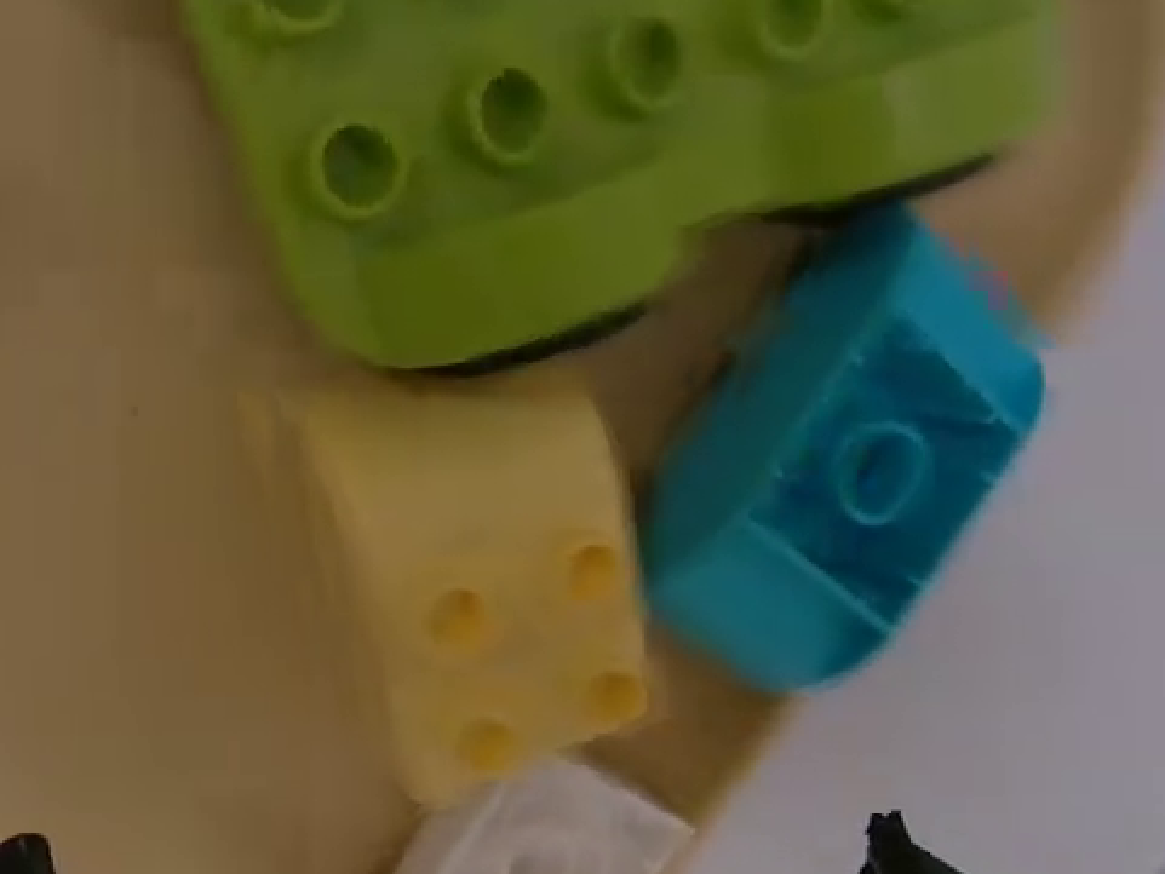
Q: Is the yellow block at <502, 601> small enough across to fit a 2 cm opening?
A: No
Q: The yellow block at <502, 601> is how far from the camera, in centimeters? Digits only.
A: 10.5
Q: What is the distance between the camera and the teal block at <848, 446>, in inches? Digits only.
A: 4.5
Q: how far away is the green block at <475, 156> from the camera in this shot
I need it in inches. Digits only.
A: 3.5
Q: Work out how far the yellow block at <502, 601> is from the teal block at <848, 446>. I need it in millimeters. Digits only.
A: 47
